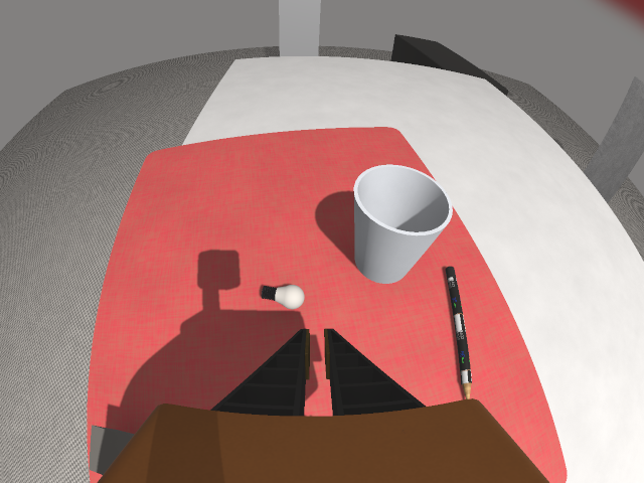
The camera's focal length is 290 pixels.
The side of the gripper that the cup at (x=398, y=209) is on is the right.
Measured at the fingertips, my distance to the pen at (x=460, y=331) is 137 millimeters.
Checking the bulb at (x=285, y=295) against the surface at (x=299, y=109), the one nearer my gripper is the bulb at (x=285, y=295).
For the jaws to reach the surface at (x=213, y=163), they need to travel 140 millimeters to the left, 148 millimeters up and 216 millimeters forward.
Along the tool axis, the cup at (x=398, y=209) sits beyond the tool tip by 104 millimeters.
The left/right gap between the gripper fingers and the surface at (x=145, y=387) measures 142 millimeters to the left.
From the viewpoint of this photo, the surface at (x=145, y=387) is 182 millimeters away.
